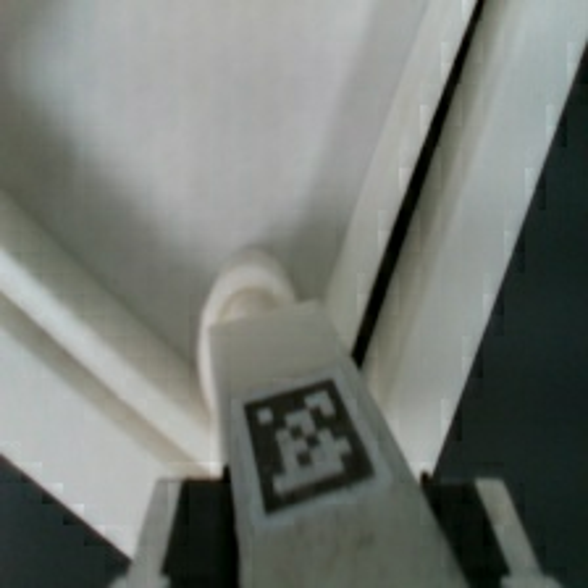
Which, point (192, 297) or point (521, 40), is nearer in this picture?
point (521, 40)

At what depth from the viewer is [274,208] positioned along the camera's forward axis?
14.7cm

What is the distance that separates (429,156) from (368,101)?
23mm

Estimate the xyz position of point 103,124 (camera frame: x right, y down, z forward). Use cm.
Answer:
(-6.5, -3.1, 13.8)

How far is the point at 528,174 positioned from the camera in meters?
0.129

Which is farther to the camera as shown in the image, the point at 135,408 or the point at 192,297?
the point at 192,297

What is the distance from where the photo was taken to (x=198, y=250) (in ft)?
0.477

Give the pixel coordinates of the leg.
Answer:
[295,400]

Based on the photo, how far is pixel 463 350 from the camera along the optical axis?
0.434 ft

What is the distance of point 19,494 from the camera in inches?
6.00

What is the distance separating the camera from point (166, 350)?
14.4 cm

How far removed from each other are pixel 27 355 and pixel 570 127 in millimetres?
189

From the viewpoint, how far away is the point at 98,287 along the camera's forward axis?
141 millimetres

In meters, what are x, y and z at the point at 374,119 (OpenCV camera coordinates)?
(0.027, -0.034, 0.147)

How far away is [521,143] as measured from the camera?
0.128 meters

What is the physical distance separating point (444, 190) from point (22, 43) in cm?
13.7

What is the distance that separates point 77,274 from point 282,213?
0.225ft
